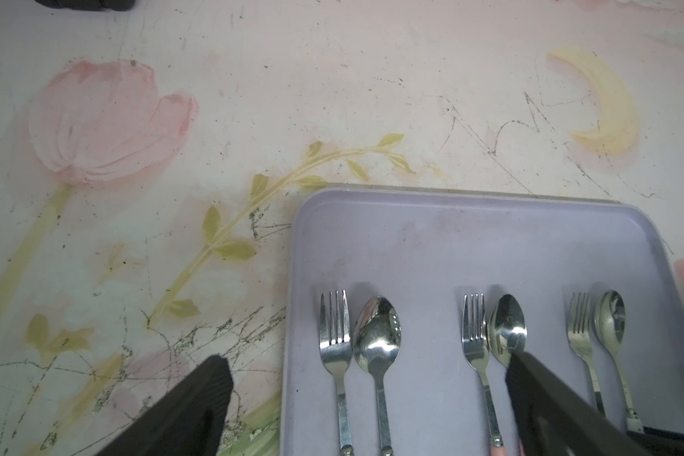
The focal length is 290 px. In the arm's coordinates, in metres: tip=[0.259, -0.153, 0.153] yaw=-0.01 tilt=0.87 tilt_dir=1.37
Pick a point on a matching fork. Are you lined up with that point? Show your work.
Matching fork: pixel (335, 324)
Where the gripper would land, going straight down: (329, 349)
Error right in the picture ≈ 0.003 m
Error up in the picture ≈ 0.016 m
Picture right, in the arm's axes = (cos(yaw), sin(yaw)) = (cos(-0.01), sin(-0.01)) = (1.000, -0.010)
Picture up, in the arm's axes = (-sin(yaw), cos(yaw)) = (0.010, 1.000)
Move = error right × picture right + error up × picture up = 0.003 × (1.000, -0.010) + 0.016 × (0.010, 1.000) = (0.003, 0.016) m
Target = tip + move = (0.259, -0.153) + (0.003, 0.016) = (0.262, -0.137) m
Distance to move = √(0.003² + 0.016²) = 0.016 m
Lined up (within 0.02 m)? 0.016 < 0.02, so yes
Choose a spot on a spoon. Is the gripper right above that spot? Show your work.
Spoon: pixel (378, 324)
Where the gripper would land, going straight down: (329, 349)
Error right in the picture ≈ 0.033 m
Error up in the picture ≈ 0.016 m
Picture right, in the arm's axes = (cos(yaw), sin(yaw)) = (cos(-0.01), sin(-0.01)) = (1.000, -0.010)
Picture up, in the arm's axes = (-sin(yaw), cos(yaw)) = (0.010, 1.000)
Move = error right × picture right + error up × picture up = 0.033 × (1.000, -0.010) + 0.016 × (0.010, 1.000) = (0.033, 0.016) m
Target = tip + move = (0.259, -0.153) + (0.033, 0.016) = (0.292, -0.137) m
Distance to move = √(0.033² + 0.016²) = 0.037 m
Lined up (within 0.02 m)? 0.037 ≥ 0.02, so no
